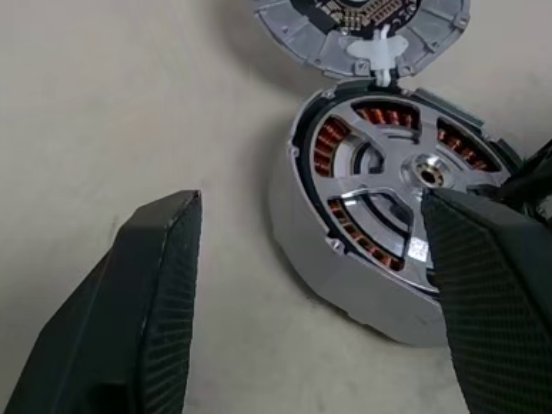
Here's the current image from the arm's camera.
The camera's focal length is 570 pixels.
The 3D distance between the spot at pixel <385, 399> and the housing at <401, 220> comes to 0.050 metres.
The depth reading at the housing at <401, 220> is 0.170 metres.
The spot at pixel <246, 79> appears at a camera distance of 0.214 metres.
